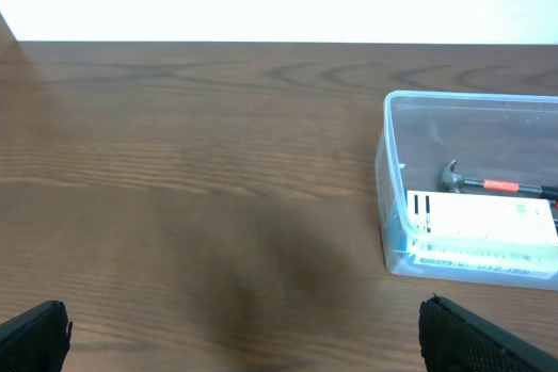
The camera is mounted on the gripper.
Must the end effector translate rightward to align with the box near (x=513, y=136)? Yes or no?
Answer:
Yes
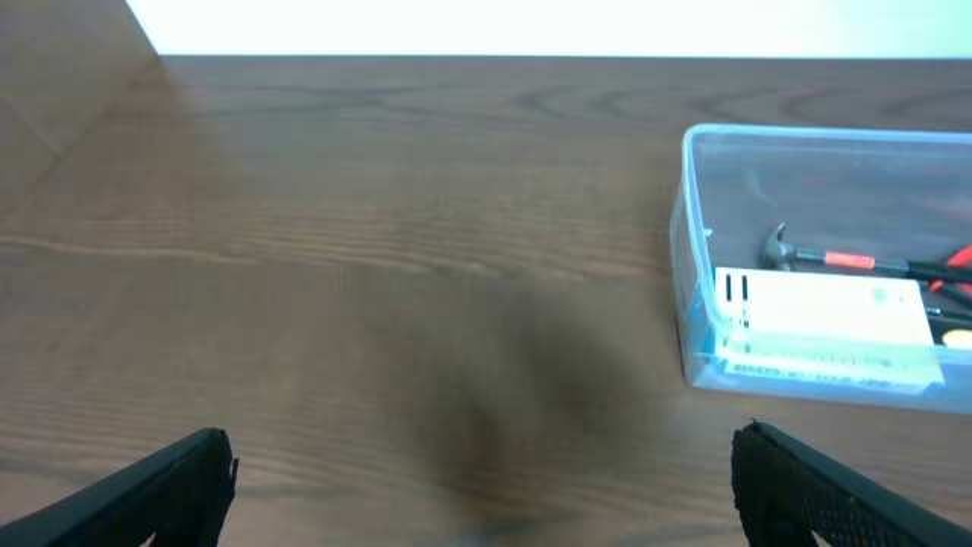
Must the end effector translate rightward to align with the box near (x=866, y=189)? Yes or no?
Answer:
Yes
